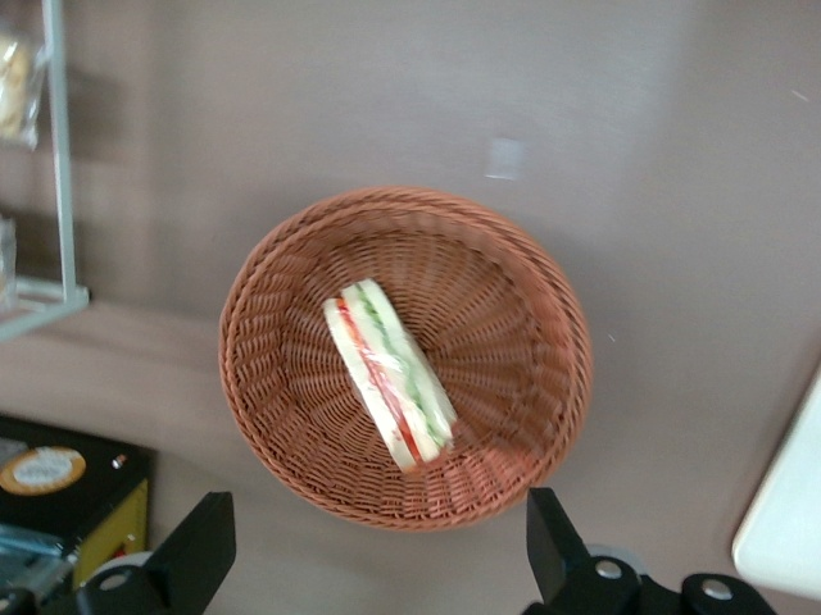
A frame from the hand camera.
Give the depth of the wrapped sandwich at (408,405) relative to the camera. 341 mm, roughly.
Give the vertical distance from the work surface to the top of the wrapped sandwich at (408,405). It reaches 128 mm.
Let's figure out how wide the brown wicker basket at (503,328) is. It measures about 293 mm.
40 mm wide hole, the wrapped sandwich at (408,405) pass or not nope
